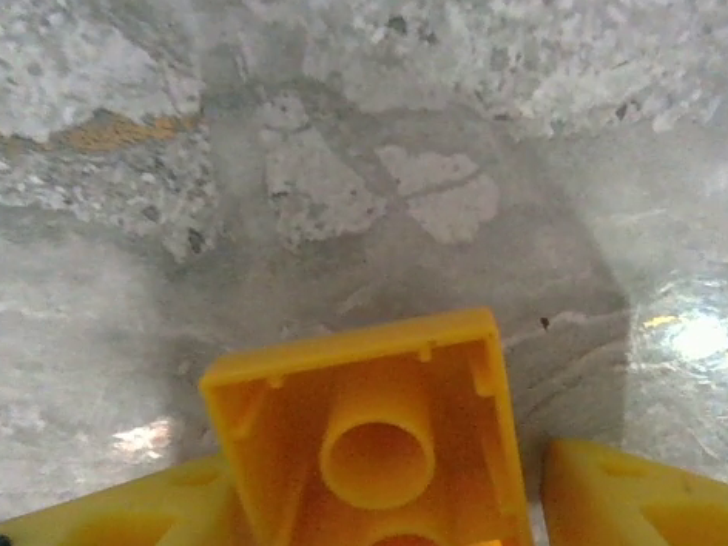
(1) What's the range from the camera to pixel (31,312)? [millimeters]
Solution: Close to 89 millimeters.
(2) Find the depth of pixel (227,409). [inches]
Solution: The camera is 2.7 inches from pixel (227,409).
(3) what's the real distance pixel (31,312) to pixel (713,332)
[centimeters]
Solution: Somewhere around 9.8 centimeters.
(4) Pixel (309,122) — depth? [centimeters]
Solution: Estimated at 7.7 centimeters.
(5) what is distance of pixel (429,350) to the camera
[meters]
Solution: It's about 0.068 meters away.
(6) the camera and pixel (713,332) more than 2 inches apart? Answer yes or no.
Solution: yes
